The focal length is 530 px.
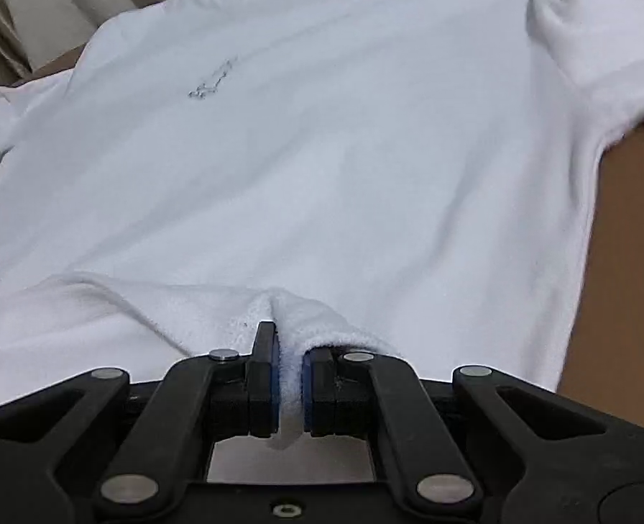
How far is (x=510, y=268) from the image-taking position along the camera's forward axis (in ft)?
0.589

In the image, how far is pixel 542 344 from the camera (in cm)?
16.1

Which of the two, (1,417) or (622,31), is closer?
(1,417)

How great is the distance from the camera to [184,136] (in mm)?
305

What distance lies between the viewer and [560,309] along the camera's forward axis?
165 mm

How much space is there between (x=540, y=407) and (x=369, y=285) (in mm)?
116

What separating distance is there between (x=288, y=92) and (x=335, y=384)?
221 millimetres

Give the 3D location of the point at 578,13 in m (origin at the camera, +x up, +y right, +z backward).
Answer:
(0.114, 0.123, -0.218)

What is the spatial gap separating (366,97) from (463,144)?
0.214 feet

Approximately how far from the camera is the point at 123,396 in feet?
0.287

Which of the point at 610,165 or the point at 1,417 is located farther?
the point at 610,165

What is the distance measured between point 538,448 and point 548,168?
5.90 inches

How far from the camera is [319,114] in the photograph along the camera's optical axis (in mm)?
266

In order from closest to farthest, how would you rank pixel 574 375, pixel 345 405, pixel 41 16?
pixel 345 405 → pixel 574 375 → pixel 41 16

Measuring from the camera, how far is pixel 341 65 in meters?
0.284

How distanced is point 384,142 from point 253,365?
158 millimetres

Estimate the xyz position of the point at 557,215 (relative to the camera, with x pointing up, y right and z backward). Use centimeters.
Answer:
(1.5, 8.4, -18.1)

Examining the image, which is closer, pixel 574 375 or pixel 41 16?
pixel 574 375

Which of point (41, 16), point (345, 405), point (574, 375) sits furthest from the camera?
point (41, 16)

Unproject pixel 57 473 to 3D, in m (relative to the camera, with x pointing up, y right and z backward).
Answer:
(-0.028, -0.033, -0.060)

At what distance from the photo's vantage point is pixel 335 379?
10.3 cm

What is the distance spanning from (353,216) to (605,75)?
0.414ft

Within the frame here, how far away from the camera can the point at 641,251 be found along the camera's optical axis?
168 mm
